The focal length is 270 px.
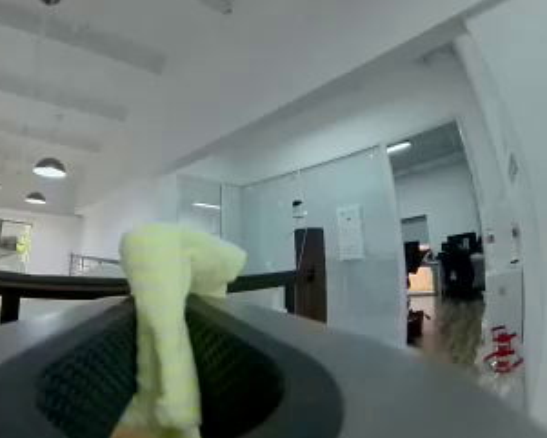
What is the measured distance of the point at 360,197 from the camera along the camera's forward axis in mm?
3939

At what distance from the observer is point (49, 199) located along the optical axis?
515.6 cm

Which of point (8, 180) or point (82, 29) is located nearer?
point (82, 29)

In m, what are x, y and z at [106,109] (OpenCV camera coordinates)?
(-2.858, -1.904, 3.982)

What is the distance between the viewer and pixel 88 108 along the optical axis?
372.9 centimetres

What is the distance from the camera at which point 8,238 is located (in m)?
4.34

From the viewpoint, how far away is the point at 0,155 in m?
4.17

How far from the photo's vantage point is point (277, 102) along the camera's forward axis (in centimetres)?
212.1

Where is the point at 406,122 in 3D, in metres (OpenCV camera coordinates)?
(1.718, -1.110, 3.477)

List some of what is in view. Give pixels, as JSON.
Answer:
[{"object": "cloth", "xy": [166, 311]}]

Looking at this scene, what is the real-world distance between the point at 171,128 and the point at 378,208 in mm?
2860

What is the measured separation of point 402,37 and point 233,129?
1528 millimetres

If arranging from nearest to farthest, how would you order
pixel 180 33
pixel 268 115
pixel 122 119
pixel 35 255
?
pixel 268 115
pixel 180 33
pixel 122 119
pixel 35 255

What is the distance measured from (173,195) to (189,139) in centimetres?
138.3

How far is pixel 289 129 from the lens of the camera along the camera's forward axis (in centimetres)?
454.6

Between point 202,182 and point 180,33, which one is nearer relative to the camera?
point 180,33

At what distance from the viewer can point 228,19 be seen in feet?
8.30

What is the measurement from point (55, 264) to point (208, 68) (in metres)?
5.66
